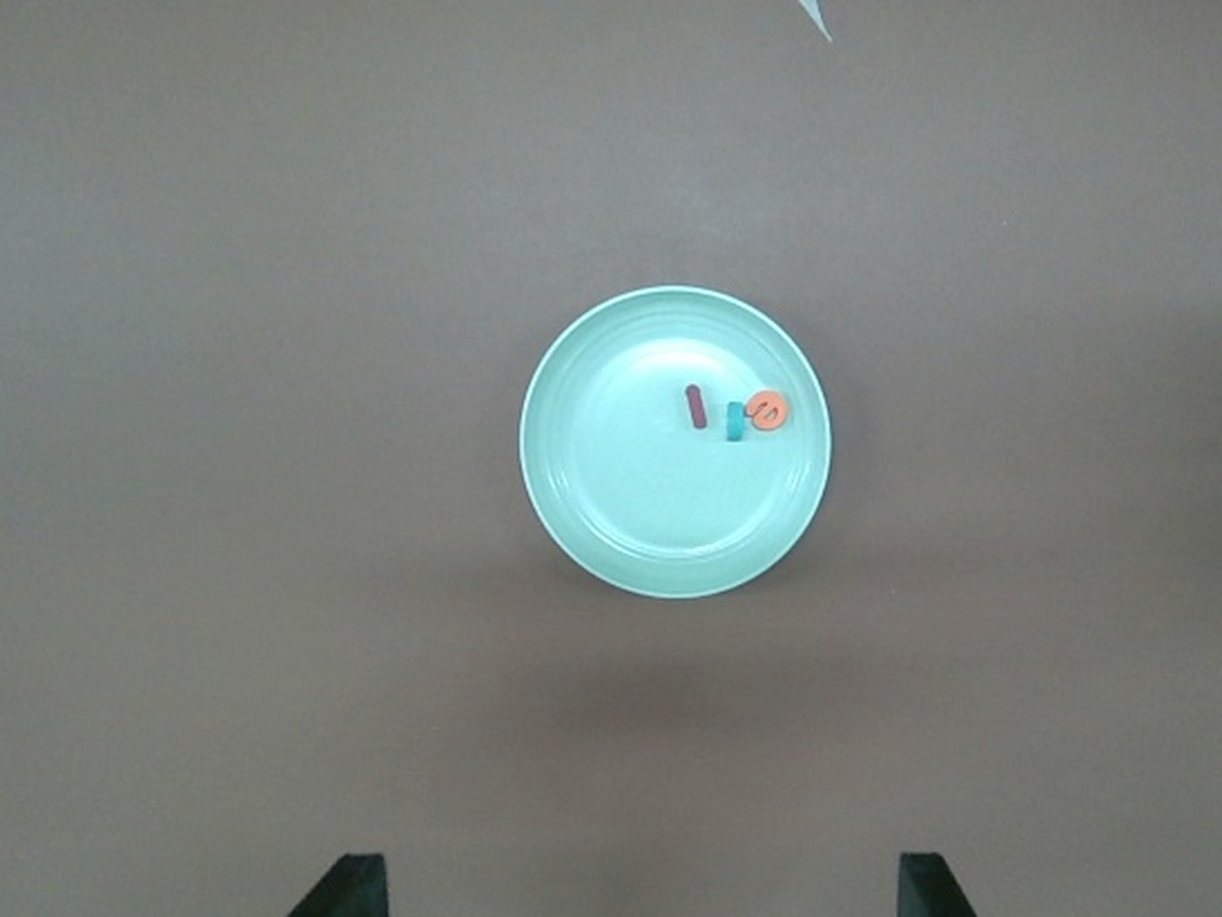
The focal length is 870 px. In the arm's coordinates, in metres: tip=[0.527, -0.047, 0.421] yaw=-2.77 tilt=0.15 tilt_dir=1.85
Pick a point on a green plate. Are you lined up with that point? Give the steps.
Green plate: pixel (672, 507)
Going straight down, the gripper lands at: (693, 489)
Error right in the image ≈ -0.014 m
Error up in the image ≈ -0.012 m
Image right, in the arm's axes = (cos(yaw), sin(yaw)) = (cos(-2.77), sin(-2.77)) = (-0.932, -0.363)
Image up, in the arm's axes = (-sin(yaw), cos(yaw)) = (0.363, -0.932)
Move = error right × image right + error up × image up = -0.014 × (-0.932, -0.363) + (-0.012) × (0.363, -0.932) = (0.009, 0.016) m
New position = tip + move = (0.527, -0.047) + (0.009, 0.016) = (0.536, -0.031) m
Length of the move = √(0.009² + 0.016²) = 0.018 m
Lined up (within 0.02 m)? 0.018 < 0.02, so yes
